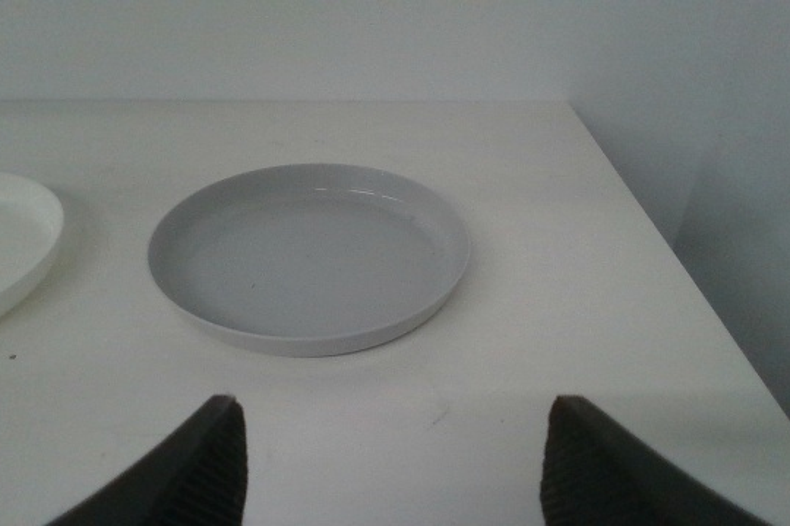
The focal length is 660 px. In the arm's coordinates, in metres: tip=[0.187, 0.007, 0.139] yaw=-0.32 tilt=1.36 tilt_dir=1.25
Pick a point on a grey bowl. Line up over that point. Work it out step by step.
Grey bowl: pixel (309, 256)
Where the gripper would land: below the picture
Error right in the picture ≈ -0.043 m
Error up in the picture ≈ 0.264 m
Picture right, in the arm's axes = (cos(yaw), sin(yaw)) = (cos(-0.32), sin(-0.32)) = (0.949, -0.315)
Picture up, in the arm's axes = (-sin(yaw), cos(yaw)) = (0.315, 0.949)
Move = error right × picture right + error up × picture up = -0.043 × (0.949, -0.315) + 0.264 × (0.315, 0.949) = (0.042, 0.264) m
New position = tip + move = (0.187, 0.007) + (0.042, 0.264) = (0.229, 0.271) m
Distance to move = √(0.042² + 0.264²) = 0.267 m
Lined up before moving (within 0.02 m)? 0.267 ≥ 0.02, so no
